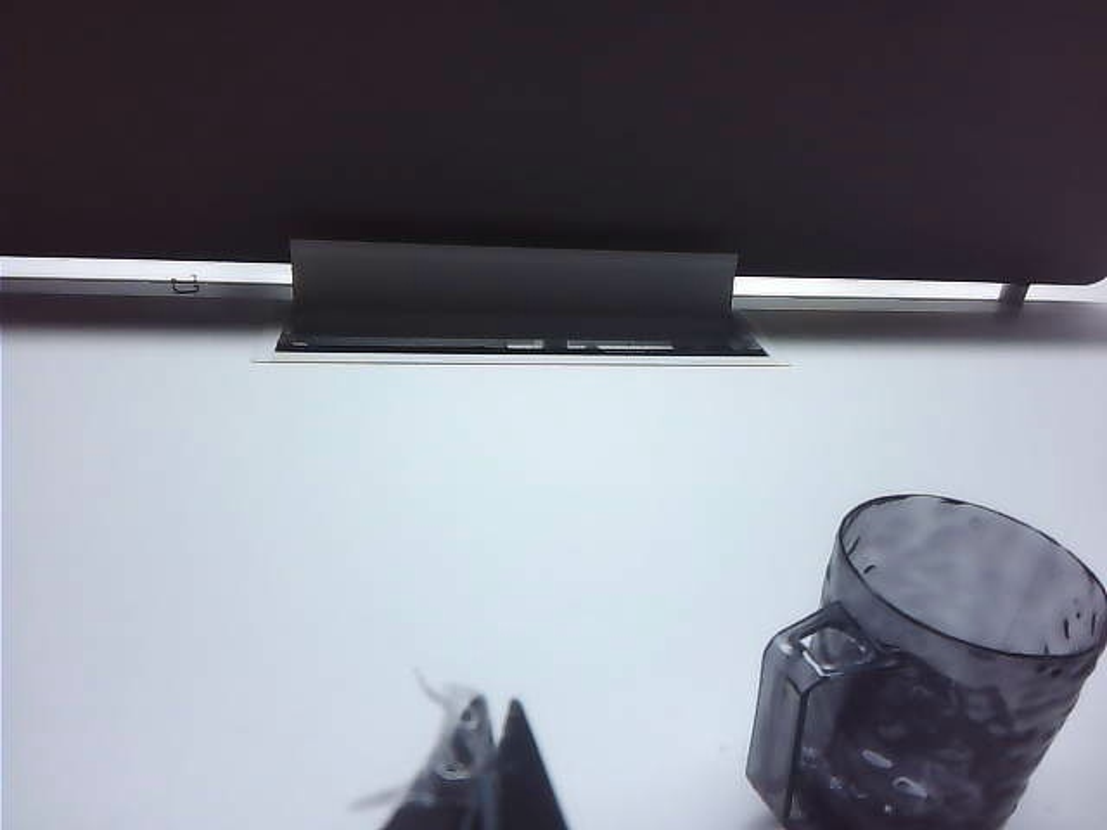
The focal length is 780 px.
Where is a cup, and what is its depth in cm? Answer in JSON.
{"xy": [934, 668], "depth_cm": 21.2}
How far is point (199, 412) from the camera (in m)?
0.469
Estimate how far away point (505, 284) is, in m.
0.630
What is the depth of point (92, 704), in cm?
28.1
